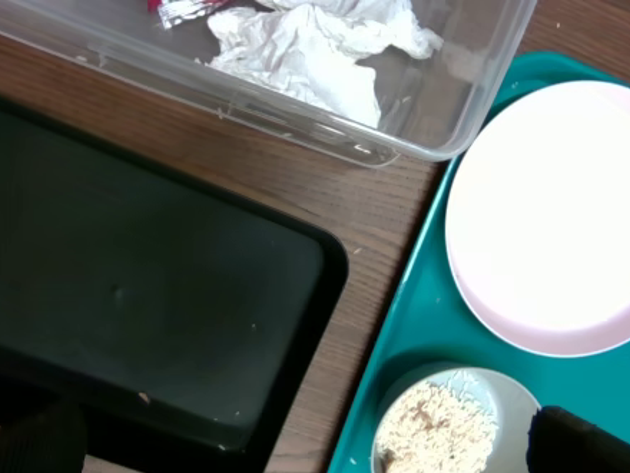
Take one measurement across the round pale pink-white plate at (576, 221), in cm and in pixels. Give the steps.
True size ~ 18.8 cm
Edges: (576, 82), (576, 356)
Size in the image = 356 - 82 = 274 px
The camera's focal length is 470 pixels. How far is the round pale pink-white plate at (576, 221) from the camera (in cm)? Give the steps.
Distance from the camera = focal length * true size / size in the image = 470 * 18.8 / 274 = 32.2 cm
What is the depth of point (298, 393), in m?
0.338
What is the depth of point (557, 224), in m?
0.329
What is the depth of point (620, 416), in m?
0.358
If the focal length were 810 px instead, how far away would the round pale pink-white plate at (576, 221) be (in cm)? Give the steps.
Distance from the camera = focal length * true size / size in the image = 810 * 18.8 / 274 = 55.6 cm
